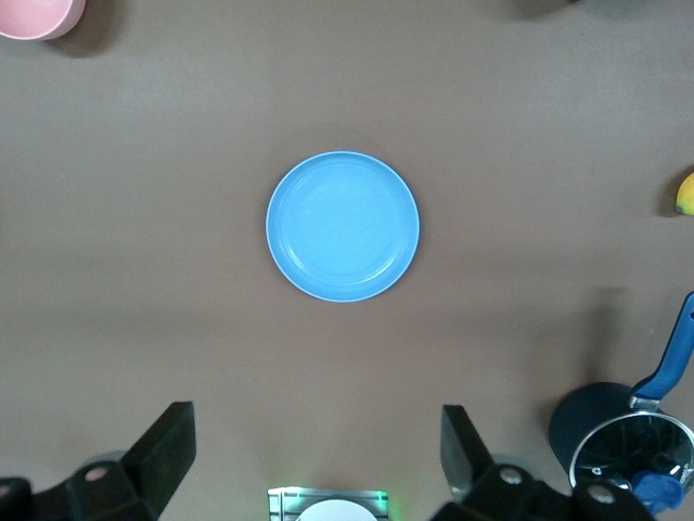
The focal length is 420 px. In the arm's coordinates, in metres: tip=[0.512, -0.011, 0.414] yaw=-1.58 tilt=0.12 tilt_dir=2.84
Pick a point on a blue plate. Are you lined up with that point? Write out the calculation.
Blue plate: pixel (343, 217)
Where the gripper would land: (349, 235)
Error right in the image ≈ -0.008 m
Error up in the image ≈ 0.024 m
Image right, in the arm's axes = (cos(yaw), sin(yaw)) = (cos(-1.58), sin(-1.58)) = (-0.009, -1.000)
Image up, in the arm's axes = (-sin(yaw), cos(yaw)) = (1.000, -0.009)
Move = error right × image right + error up × image up = -0.008 × (-0.009, -1.000) + 0.024 × (1.000, -0.009) = (0.024, 0.008) m
New position = tip + move = (0.512, -0.011) + (0.024, 0.008) = (0.536, -0.003) m
Distance to move = √(0.024² + 0.008²) = 0.025 m
Lined up (within 0.02 m)? 0.025 ≥ 0.02, so no
